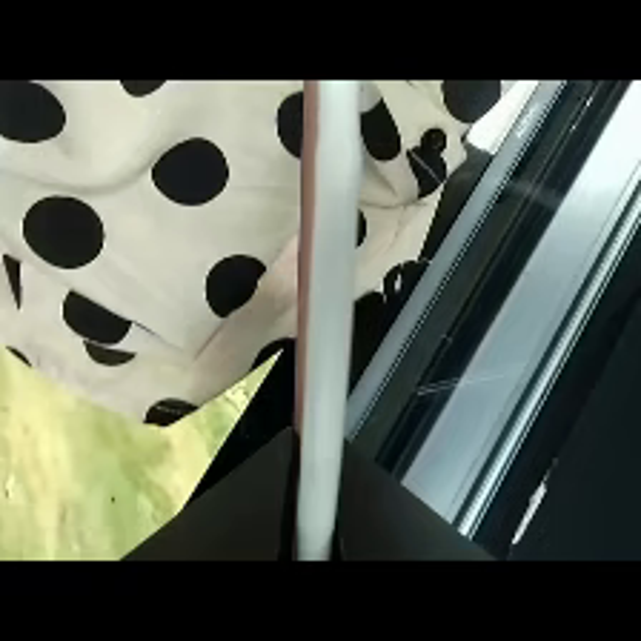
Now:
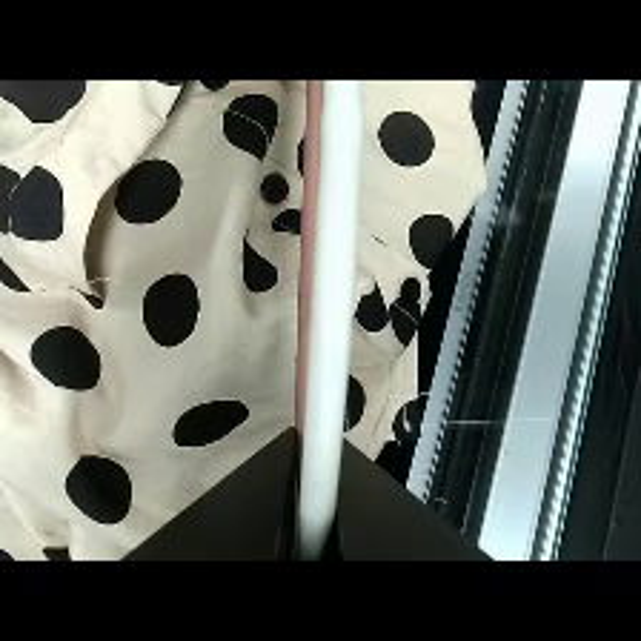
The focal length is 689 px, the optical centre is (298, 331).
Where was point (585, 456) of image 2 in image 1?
[598, 313]
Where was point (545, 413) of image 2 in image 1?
[567, 264]
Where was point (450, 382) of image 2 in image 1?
[480, 207]
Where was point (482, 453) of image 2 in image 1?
[493, 282]
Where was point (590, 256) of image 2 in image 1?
out of view
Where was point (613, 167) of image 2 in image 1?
out of view
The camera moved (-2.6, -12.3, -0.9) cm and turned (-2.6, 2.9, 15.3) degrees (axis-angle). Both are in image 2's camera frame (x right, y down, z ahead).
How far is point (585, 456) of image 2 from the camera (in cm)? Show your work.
In image 1: (598, 313)
Lens distortion: small
Corrected for the turn = (598, 313) rotated by (2.6, -2.9, -15.3) degrees = (540, 210)
Disparity in y = 210 - 456 = -246 px
Pixels from centre = 210 - 331 = -121 px
Depth = (focal length · move down - pixels from centre · move ahead) / disparity = (689 · (-12.3) - (-121) · (-0.9)) / (-246) = (-8474.7 - 108.9) / (-246) = -8583.6 / (-246) = 34.9 cm
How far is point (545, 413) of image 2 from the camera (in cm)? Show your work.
In image 1: (567, 264)
Lens distortion: small
Corrected for the turn = (567, 264) rotated by (2.6, -2.9, -15.3) degrees = (499, 171)
Disparity in y = 171 - 413 = -242 px
Pixels from centre = 171 - 331 = -160 px
Depth = (focal length · move down - pixels from centre · move ahead) / disparity = (689 · (-12.3) - (-160) · (-0.9)) / (-242) = (-8474.7 - 144) / (-242) = -8618.7 / (-242) = 35.6 cm
